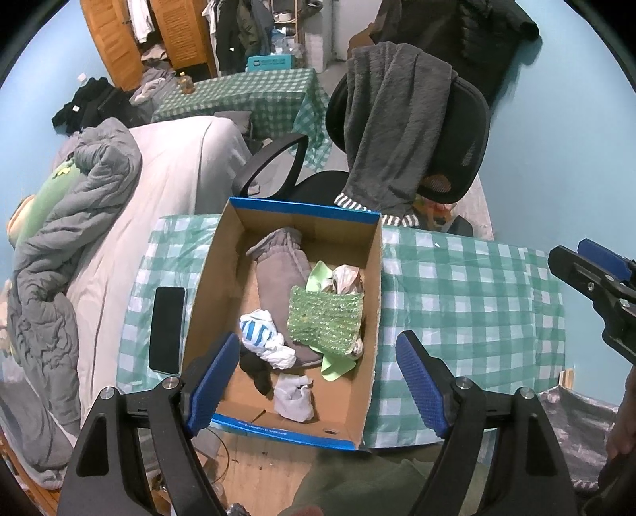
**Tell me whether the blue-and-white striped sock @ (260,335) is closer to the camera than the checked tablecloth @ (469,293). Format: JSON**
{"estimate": true}

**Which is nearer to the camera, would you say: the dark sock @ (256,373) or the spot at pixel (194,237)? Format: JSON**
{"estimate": "dark sock @ (256,373)"}

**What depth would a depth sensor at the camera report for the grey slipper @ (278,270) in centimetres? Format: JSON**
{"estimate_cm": 35.8}

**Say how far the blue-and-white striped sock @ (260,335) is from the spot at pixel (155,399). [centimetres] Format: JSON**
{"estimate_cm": 24.2}

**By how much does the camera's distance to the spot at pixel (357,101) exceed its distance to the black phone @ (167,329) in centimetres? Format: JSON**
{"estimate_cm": 15.8}

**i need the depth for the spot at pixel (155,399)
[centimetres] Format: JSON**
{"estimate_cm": 6.4}

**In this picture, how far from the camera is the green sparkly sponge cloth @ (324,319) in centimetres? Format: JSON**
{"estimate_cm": 31.4}

